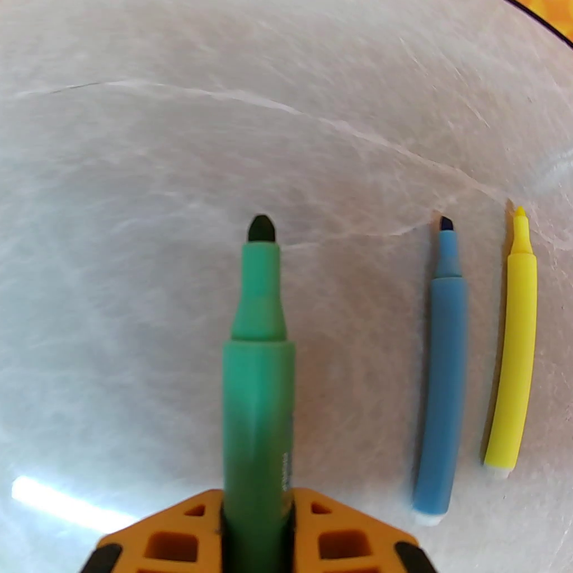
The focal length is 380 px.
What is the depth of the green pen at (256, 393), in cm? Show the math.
Real size ≈ 1.4 cm
Edges: (223, 393), (293, 394)
Apparent size = √((293 − 223)² + (394 − 393)²) = 70 px
Distance = focal length × real size ÷ apparent size = 380 × 1.4 ÷ 70 = 7.6 cm
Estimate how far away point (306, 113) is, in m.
0.144
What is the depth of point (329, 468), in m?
0.129
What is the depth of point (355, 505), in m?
0.128
